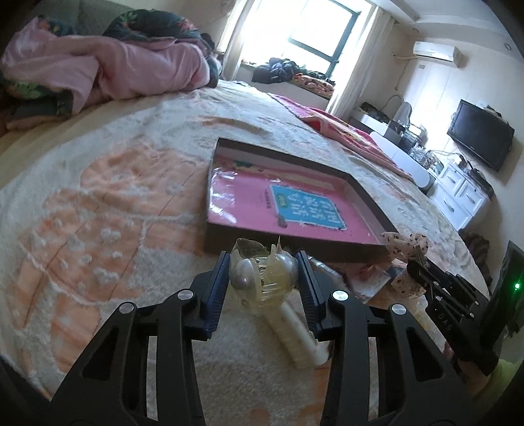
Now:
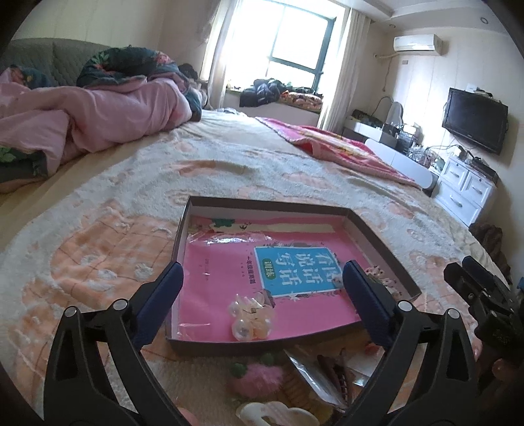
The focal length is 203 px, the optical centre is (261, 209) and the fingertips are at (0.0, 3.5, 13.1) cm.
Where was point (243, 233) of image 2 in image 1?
[260, 174]
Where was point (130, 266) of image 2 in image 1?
[162, 183]
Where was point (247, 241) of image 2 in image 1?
[264, 179]
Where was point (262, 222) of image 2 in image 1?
[276, 170]
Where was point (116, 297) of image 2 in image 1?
[149, 203]
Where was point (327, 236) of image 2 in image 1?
[328, 191]
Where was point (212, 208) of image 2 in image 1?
[235, 151]
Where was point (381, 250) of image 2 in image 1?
[374, 209]
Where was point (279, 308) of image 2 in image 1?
[290, 228]
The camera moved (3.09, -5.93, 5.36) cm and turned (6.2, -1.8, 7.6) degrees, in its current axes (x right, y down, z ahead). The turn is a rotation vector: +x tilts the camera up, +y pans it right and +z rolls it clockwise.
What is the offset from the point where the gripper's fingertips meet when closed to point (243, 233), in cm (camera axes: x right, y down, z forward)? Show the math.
Same point in image 1: (260, 174)
Lens distortion: small
With the camera's turn undone = (260, 174) rotated by (-6.2, 1.8, -7.6) degrees = (263, 196)
Disparity in y = 196 - 233 = -37 px
Pixels from centre = 196 - 209 = -13 px
Depth = (focal length · move down - pixels from centre · move ahead) / disparity = (203 · (-5.93) - (-13) · 5.36) / (-37) = (-1203.79 - (-69.68)) / (-37) = -1134.11 / (-37) = 30.7 cm
Right of the camera = (x - centre x) · depth / focal length = (243 - 261) · 30.7 / 203 = -2.7 cm
Down from the camera = (y - centre y) · depth / focal length = (233 - 209) · 30.7 / 203 = 3.6 cm
From the fingertips = (right, down, depth) - fingertips = (-2.7, 3.6, 30.7) - (0.0, 3.5, 13.1) = (-2.7, 0.1, 17.6) cm
Would the fingertips close on that exact spot? no
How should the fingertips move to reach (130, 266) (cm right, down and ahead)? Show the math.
Same point in image 1: (162, 183)
Lens distortion: too large to triangulate
Depth by eye ≈ 19.9 cm
Right of the camera ≈ -15.7 cm
Down from the camera ≈ 6.9 cm
From the fingertips = (right, down, depth) - fingertips = (-15.7, 6.9, 19.9) - (0.0, 3.5, 13.1) = (-15.7, 3.4, 6.8) cm
Would the fingertips close on that exact spot? no
